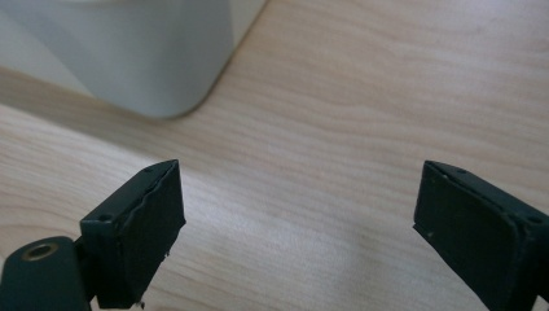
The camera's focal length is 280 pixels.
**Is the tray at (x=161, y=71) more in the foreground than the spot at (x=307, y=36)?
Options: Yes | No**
Yes

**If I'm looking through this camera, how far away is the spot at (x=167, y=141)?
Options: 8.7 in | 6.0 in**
6.0 in

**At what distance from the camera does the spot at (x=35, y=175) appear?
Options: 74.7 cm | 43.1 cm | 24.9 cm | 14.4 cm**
14.4 cm

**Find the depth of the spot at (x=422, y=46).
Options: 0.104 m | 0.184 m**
0.184 m

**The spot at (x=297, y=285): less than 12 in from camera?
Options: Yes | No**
Yes

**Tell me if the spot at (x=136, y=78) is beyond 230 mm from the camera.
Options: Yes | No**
No

